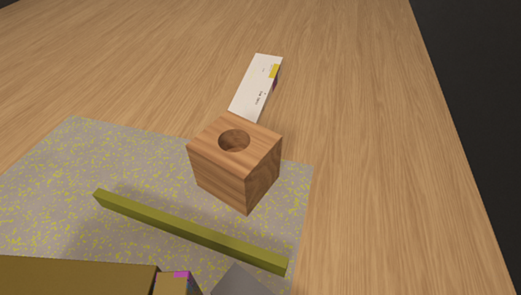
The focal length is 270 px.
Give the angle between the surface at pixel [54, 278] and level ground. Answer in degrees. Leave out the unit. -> 0
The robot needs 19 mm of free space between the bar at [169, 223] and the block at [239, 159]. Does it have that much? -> yes
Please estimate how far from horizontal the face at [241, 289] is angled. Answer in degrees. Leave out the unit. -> 0
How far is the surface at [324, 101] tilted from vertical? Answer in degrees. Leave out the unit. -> 90
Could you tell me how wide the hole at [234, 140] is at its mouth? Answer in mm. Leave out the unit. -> 34
